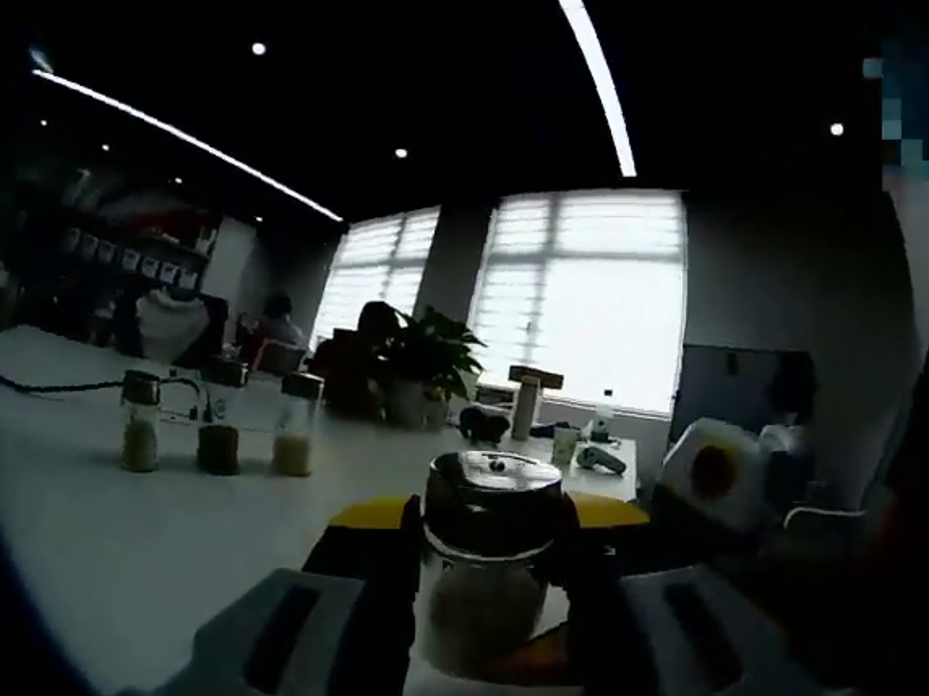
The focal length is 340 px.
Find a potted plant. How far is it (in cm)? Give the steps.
Location: (428, 359)
Edge pixels: (383, 353), (464, 385)
Apparent span = √((464 - 383)² + (385 - 353)²) = 87 px
True span ≈ 27.7 cm
Distance = focal length × true span / apparent span = 340 × 27.7 / 87 = 108.3 cm
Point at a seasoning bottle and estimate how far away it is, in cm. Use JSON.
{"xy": [303, 388], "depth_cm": 34.8}
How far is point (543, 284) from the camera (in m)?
2.70
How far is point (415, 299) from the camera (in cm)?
323.0
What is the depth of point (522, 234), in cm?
288.7
